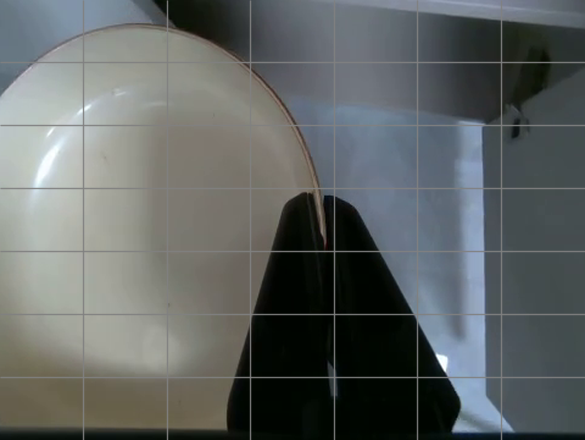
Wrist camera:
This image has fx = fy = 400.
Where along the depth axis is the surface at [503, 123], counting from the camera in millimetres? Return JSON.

{"value_mm": 530}

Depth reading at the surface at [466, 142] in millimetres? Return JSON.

{"value_mm": 692}

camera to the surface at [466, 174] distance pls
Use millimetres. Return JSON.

{"value_mm": 698}

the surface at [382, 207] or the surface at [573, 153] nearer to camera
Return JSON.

{"value": "surface at [573, 153]"}

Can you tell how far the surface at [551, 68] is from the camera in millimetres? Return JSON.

{"value_mm": 432}

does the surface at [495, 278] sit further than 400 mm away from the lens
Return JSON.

{"value": true}

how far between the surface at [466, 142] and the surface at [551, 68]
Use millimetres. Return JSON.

{"value_mm": 263}

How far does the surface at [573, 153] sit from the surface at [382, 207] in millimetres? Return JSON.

{"value_mm": 362}

